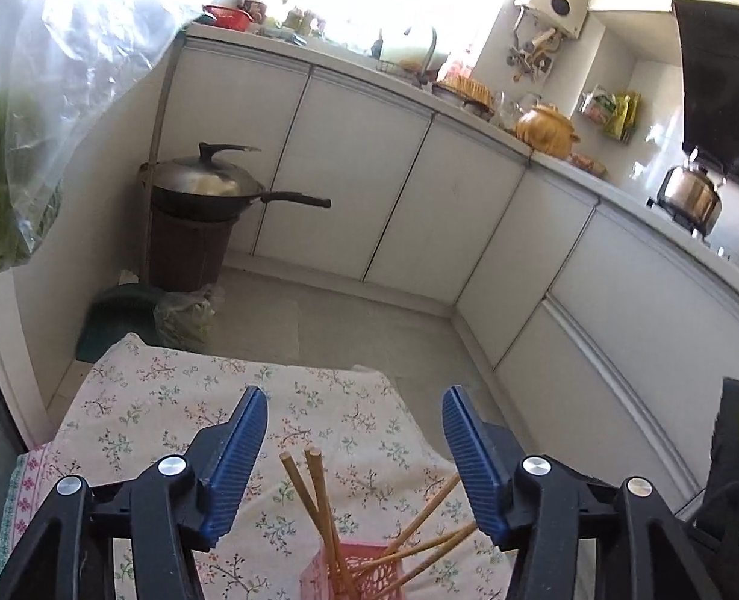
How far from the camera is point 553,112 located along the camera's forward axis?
1.075 metres

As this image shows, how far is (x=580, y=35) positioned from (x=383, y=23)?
3.176ft

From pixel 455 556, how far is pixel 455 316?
3.792 feet

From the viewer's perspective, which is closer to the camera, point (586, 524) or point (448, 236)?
point (586, 524)

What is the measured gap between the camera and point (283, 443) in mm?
457

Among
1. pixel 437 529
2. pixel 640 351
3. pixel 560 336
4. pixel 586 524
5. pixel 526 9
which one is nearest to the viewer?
pixel 586 524

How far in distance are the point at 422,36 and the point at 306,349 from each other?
125.5 cm

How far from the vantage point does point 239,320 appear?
1047 mm

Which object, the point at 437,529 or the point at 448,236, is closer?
the point at 437,529

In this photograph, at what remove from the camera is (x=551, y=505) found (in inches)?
2.56

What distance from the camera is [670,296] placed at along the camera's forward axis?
2.061 ft

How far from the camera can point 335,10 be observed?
4.092 ft

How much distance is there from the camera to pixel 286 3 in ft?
3.866

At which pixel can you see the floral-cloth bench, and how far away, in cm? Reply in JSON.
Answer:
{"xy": [164, 390], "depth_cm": 43.8}

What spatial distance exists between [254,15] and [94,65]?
4.958ft

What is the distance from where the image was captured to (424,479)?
49.0 cm

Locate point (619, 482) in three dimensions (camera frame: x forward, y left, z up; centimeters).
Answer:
(63.2, -57.7, -41.4)

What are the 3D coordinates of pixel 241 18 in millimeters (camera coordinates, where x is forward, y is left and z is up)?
(849, 385, 868)
